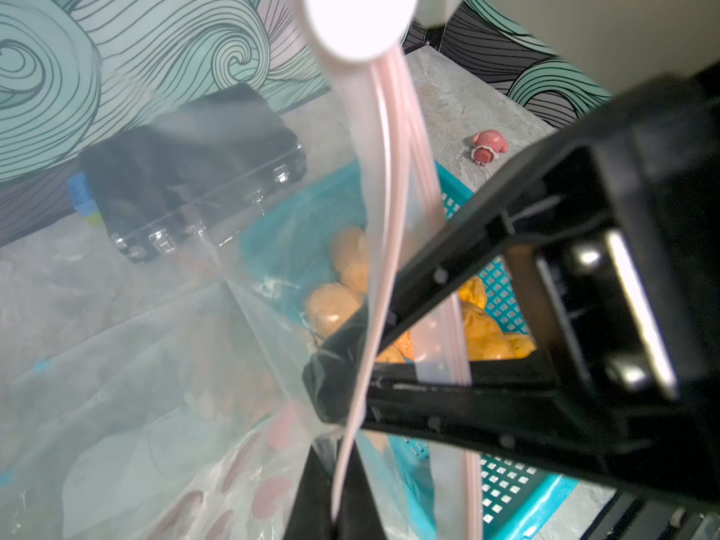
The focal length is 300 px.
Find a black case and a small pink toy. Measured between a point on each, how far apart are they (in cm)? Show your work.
Black case: at (193, 177), depth ≈ 45.3 cm
Small pink toy: at (488, 146), depth ≈ 52.1 cm
Offset across the image ≈ 48.2 cm
Depth offset = 52.1 − 45.3 = 6.8 cm
Total distance = √(offset across the image² + depth offset²) = √(48.2² + 6.8²) = 48.7 cm
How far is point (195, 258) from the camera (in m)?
0.45
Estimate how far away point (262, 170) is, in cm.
46.3
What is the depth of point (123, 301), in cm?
42.6
